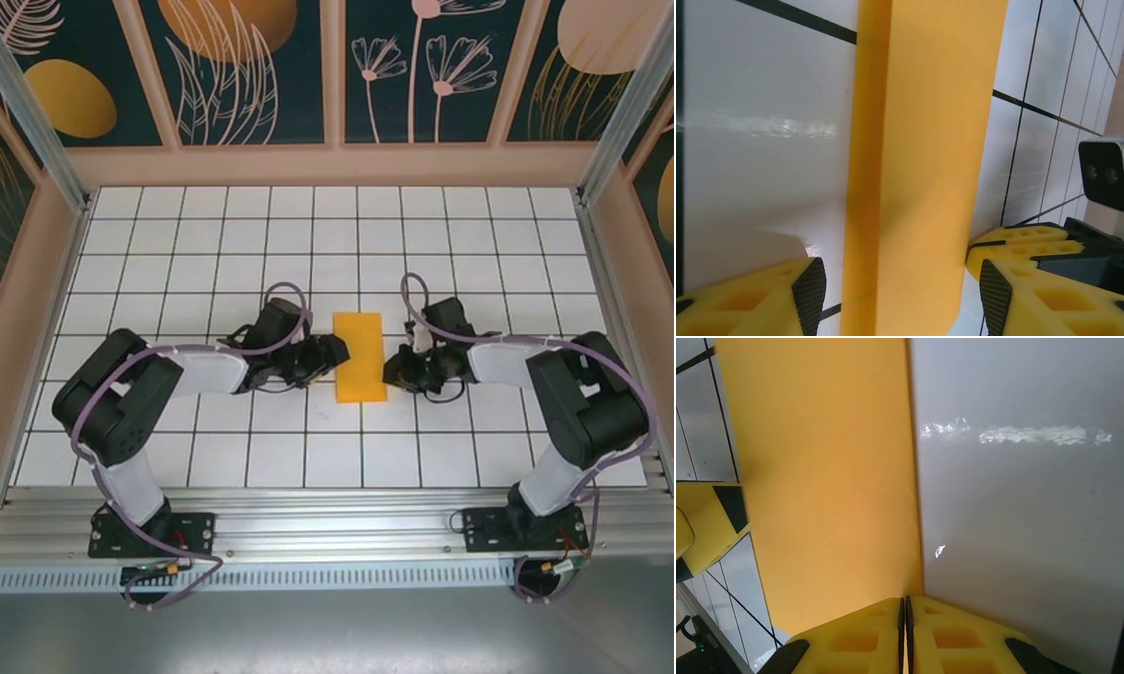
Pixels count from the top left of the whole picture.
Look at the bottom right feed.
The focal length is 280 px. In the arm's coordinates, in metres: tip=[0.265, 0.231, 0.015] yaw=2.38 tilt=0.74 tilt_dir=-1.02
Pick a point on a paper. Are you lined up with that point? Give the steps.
Paper: at (816, 478)
Spot straight below the gripper: (910, 607)
Gap right in the picture ≈ -0.044 m
Gap up in the picture ≈ 0.041 m
Picture right, in the arm's axes = (cos(yaw), sin(yaw)) = (cos(2.38), sin(2.38)) = (-0.724, 0.690)
Picture up, in the arm's axes = (-sin(yaw), cos(yaw)) = (-0.690, -0.724)
Move = gap right × picture right + gap up × picture up = -0.044 × (-0.724, 0.690) + 0.041 × (-0.690, -0.724) = (0.004, -0.060) m
Goal = tip + move = (0.265, 0.231) + (0.004, -0.060) = (0.269, 0.171) m
Distance to move = √(0.004² + (-0.060)²) = 0.060 m
Lined up (within 0.02 m)? 0.060 ≥ 0.02, so no
